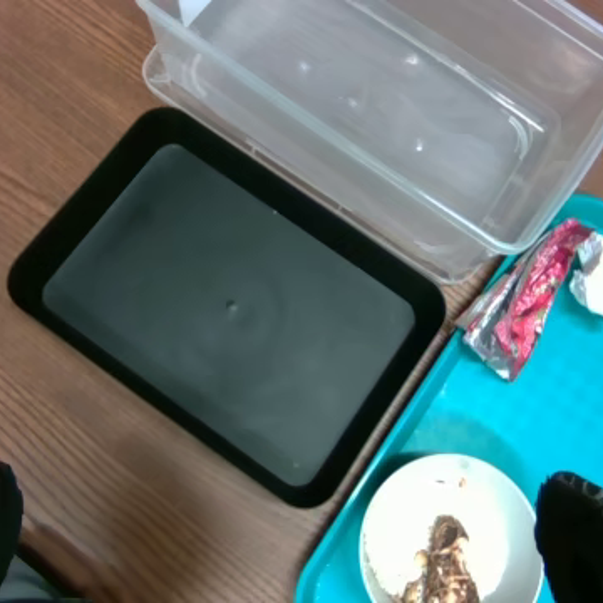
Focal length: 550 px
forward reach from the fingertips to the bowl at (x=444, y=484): 218 mm
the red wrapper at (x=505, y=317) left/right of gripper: Right
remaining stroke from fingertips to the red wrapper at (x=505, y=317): 287 mm
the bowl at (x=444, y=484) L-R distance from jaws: Right 116 mm
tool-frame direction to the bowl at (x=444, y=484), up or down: Down
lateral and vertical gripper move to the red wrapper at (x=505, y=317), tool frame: Right 166 mm and down 115 mm
